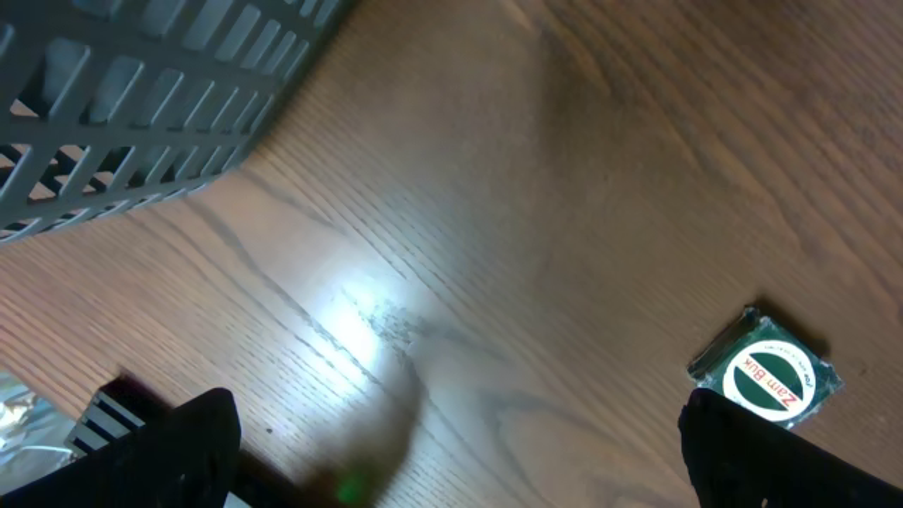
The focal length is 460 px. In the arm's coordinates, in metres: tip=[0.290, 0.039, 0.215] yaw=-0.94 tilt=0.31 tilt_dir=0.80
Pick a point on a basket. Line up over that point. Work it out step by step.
Basket: at (141, 98)
Going straight down, the gripper lands at: (470, 255)
Gap right in the picture ≈ -0.120 m
Gap up in the picture ≈ 0.079 m
Picture right, in the arm's axes = (cos(yaw), sin(yaw)) = (cos(-0.94), sin(-0.94)) = (0.590, -0.808)
Picture up, in the arm's axes = (-sin(yaw), cos(yaw)) = (0.808, 0.590)
Move = gap right · picture right + gap up · picture up = -0.120 · (0.590, -0.808) + 0.079 · (0.808, 0.590) = (-0.007, 0.144) m
Target = tip + move = (0.290, 0.039) + (-0.007, 0.144) = (0.283, 0.183) m
Distance to move = √((-0.007)² + 0.144²) = 0.144 m
Lined up before the move (within 0.02 m)? 0.144 ≥ 0.02, so no
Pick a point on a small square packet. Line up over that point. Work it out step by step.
Small square packet: at (764, 370)
Going straight down, the gripper lands at: (470, 255)
Gap right in the picture ≈ 0.188 m
Gap up in the picture ≈ -0.066 m
Picture right, in the arm's axes = (cos(yaw), sin(yaw)) = (cos(-0.94), sin(-0.94)) = (0.590, -0.808)
Picture up, in the arm's axes = (-sin(yaw), cos(yaw)) = (0.808, 0.590)
Move = gap right · picture right + gap up · picture up = 0.188 · (0.590, -0.808) + (-0.066) · (0.808, 0.590) = (0.058, -0.191) m
Target = tip + move = (0.290, 0.039) + (0.058, -0.191) = (0.348, -0.152) m
Distance to move = √(0.058² + (-0.191)²) = 0.200 m
Lined up before the move (within 0.02 m)? 0.200 ≥ 0.02, so no
